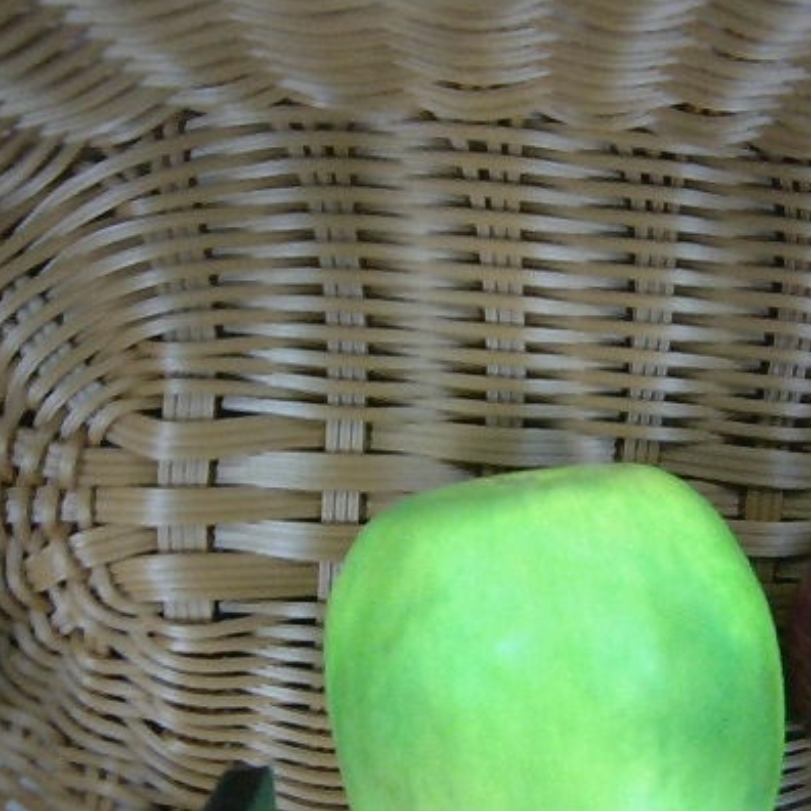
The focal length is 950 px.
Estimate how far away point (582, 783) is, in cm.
14.6
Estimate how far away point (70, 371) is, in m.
0.195
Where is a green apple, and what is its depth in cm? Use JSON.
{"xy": [556, 701], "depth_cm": 14.7}
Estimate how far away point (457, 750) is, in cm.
14.9
